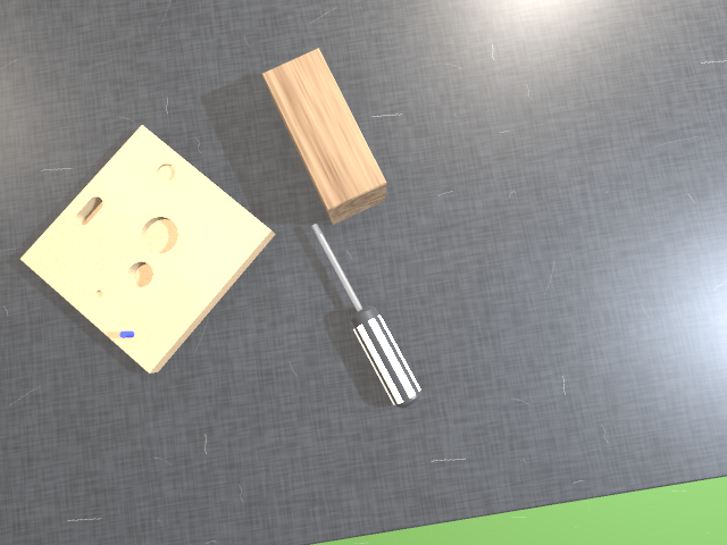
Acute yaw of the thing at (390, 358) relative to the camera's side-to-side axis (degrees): 62
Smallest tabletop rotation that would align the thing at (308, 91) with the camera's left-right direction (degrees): 64
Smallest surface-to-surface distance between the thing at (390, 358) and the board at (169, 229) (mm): 31
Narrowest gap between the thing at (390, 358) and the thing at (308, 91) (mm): 10
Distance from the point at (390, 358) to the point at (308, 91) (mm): 208
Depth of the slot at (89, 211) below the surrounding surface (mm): 13
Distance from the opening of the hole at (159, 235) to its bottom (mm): 8
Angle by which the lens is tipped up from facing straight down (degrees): 7
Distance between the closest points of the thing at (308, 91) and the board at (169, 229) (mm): 46
